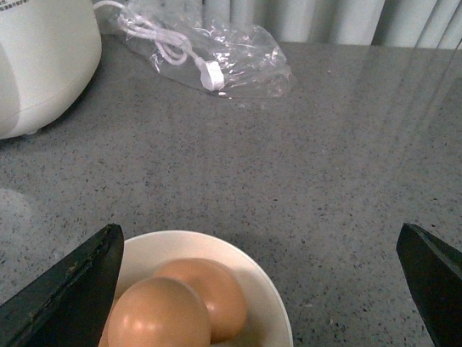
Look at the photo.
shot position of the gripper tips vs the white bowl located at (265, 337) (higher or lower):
Higher
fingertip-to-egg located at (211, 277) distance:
0.092 m
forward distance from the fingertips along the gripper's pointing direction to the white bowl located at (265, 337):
0.026 m
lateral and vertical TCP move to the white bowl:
Right 0.011 m and down 0.093 m
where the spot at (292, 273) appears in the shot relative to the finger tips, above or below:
Below
